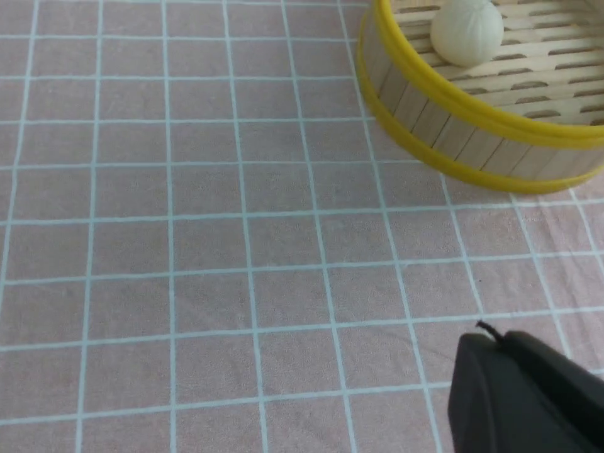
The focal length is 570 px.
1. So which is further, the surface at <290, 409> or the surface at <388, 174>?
the surface at <388, 174>
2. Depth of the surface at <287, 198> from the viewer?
around 376 mm
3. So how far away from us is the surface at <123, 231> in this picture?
around 346 mm
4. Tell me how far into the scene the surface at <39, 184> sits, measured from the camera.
around 352 mm
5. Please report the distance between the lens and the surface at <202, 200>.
around 365 mm
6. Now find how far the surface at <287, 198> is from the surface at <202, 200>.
around 56 mm
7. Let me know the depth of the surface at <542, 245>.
around 388 mm
